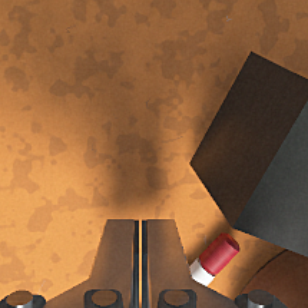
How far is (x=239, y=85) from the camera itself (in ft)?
0.41

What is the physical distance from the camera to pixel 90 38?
0.389 ft

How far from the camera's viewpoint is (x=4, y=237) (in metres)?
0.13

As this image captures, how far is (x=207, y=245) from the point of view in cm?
14.8
